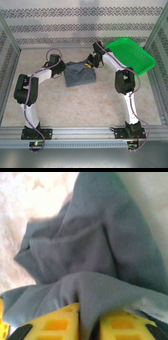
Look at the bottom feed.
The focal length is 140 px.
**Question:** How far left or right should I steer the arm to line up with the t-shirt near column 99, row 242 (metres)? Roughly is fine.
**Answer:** right by 0.01 metres

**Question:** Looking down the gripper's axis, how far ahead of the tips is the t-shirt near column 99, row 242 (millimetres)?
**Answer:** 63 millimetres

